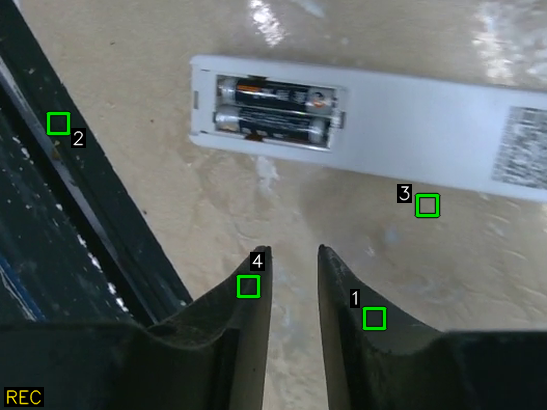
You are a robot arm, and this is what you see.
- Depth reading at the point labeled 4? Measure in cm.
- Around 10.3cm.
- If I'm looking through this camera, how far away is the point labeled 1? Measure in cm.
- Roughly 8.1cm.
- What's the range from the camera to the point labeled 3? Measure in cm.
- I'd say 16.3cm.
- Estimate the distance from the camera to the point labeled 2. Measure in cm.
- It's roughly 21.5cm from the lens.
